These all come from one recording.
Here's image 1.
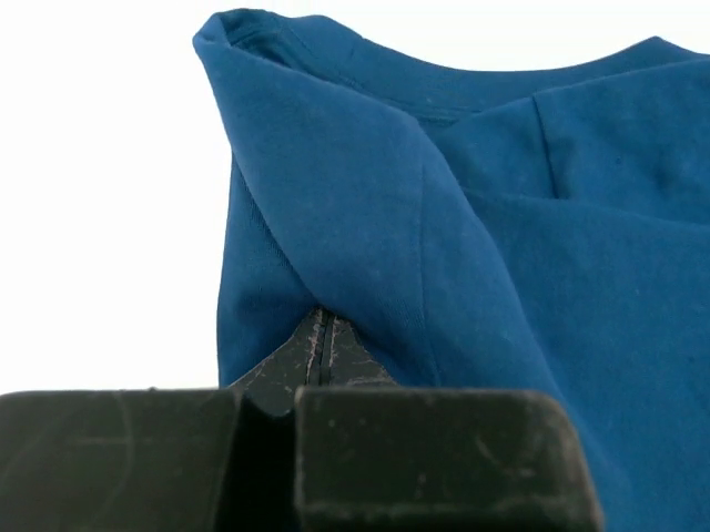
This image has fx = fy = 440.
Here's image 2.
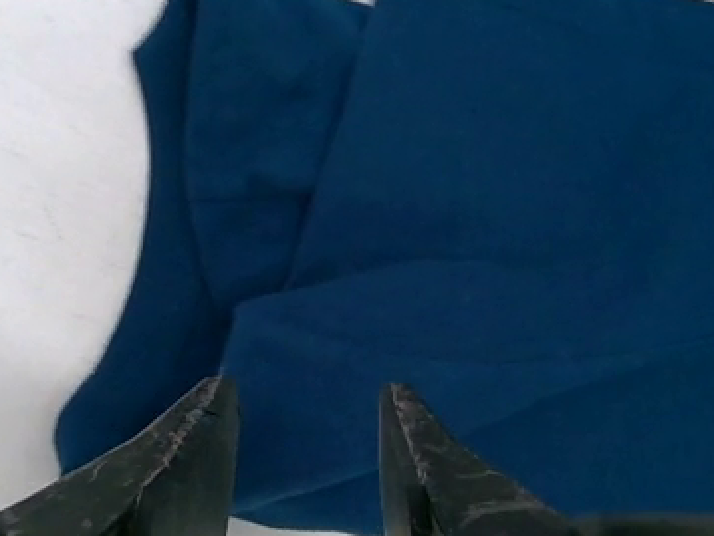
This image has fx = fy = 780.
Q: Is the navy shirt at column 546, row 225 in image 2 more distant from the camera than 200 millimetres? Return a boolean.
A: True
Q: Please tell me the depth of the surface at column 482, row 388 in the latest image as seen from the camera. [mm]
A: It's roughly 263 millimetres from the lens.
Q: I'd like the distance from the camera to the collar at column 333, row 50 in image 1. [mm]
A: Estimated at 174 millimetres.
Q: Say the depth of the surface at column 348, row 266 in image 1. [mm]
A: 142 millimetres.
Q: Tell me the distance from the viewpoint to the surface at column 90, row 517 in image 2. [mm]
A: Estimated at 81 millimetres.
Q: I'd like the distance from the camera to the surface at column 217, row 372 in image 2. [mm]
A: It's 269 millimetres away.
